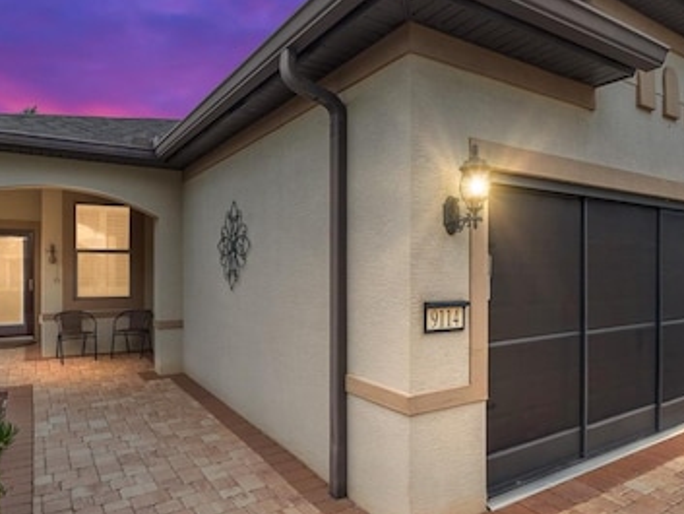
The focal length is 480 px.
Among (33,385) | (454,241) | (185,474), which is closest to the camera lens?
(454,241)

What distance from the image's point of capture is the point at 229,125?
17.1 ft

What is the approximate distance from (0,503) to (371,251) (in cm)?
329

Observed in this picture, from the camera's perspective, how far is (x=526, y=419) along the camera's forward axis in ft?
12.4

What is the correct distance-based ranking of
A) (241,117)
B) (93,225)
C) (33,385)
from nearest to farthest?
(241,117) → (33,385) → (93,225)

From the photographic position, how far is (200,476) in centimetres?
384

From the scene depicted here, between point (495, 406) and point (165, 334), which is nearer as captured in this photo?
point (495, 406)

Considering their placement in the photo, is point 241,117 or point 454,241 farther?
point 241,117

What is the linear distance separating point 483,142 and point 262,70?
1816mm

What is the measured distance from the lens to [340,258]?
3.55m

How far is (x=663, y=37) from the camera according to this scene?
516 centimetres

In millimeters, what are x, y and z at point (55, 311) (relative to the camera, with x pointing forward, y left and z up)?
(8696, 5337, -1021)

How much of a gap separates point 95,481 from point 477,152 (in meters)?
3.85

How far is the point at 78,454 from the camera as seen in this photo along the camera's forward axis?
424 centimetres

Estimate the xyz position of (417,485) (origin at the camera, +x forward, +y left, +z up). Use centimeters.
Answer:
(302, -48, -146)

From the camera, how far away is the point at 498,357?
361 cm

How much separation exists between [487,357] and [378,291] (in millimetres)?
931

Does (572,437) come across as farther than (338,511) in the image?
Yes

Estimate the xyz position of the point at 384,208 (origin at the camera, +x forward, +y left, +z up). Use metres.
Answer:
(3.24, -0.28, 0.32)

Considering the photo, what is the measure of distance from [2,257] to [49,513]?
29.7 feet

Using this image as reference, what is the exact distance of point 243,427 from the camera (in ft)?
16.4

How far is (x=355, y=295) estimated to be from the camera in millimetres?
3513

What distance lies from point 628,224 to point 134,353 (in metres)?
8.37
